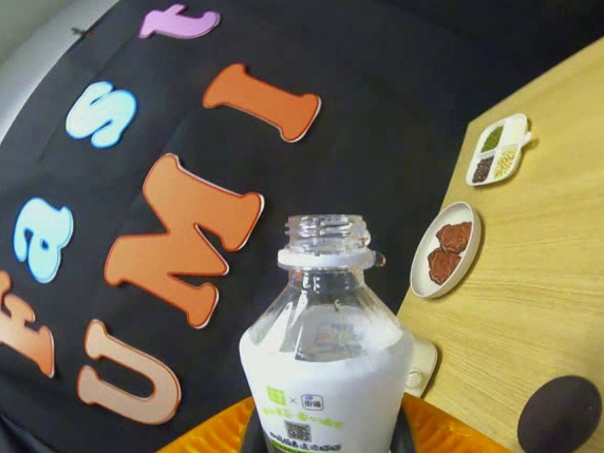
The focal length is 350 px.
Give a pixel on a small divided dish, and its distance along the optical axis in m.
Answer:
(498,149), 0.532 m

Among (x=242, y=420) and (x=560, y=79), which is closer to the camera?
(x=242, y=420)

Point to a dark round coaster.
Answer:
(560, 416)

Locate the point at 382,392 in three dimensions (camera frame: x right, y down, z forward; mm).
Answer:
(24, 58, 92)

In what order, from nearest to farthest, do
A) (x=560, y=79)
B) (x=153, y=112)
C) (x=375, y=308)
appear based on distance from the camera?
1. (x=375, y=308)
2. (x=560, y=79)
3. (x=153, y=112)

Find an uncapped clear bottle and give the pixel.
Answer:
(327,375)

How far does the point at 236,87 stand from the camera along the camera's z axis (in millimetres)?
794

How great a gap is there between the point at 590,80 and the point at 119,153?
3.221 ft

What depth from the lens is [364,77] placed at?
2.644 ft

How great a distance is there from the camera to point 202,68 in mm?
805

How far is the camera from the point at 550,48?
28.00 inches

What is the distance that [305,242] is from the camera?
0.107 meters

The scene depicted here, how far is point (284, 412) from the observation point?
9.4 cm

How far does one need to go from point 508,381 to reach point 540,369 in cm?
4.4

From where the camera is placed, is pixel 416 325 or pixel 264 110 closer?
pixel 416 325

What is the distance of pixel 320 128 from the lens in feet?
2.558

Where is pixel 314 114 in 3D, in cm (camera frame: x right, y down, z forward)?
(2.5, -30.6, 78.5)

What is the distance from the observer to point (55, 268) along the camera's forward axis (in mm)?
724

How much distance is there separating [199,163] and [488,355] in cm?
70.7

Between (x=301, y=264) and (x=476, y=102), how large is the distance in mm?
940
